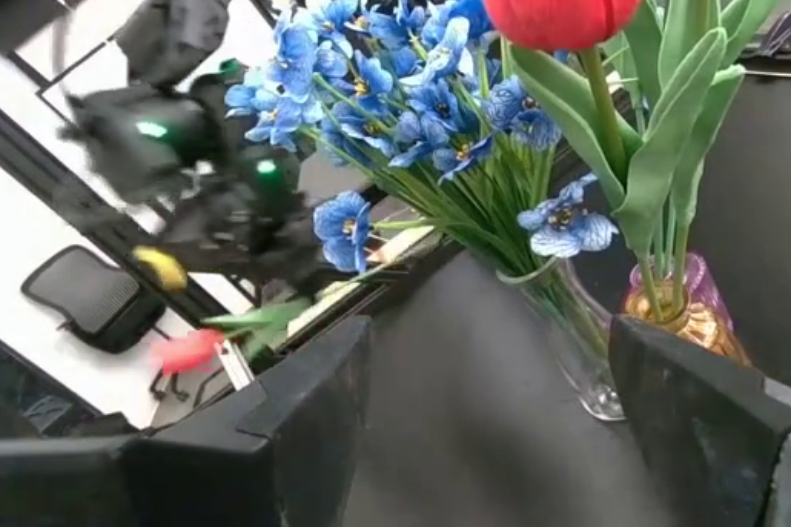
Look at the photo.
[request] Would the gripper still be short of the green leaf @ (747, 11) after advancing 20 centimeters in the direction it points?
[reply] No.
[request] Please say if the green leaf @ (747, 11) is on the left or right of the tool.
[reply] Right.
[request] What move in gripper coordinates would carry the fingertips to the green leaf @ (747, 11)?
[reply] 9.8 centimeters to the right, 7.5 centimeters up and 10.9 centimeters forward.
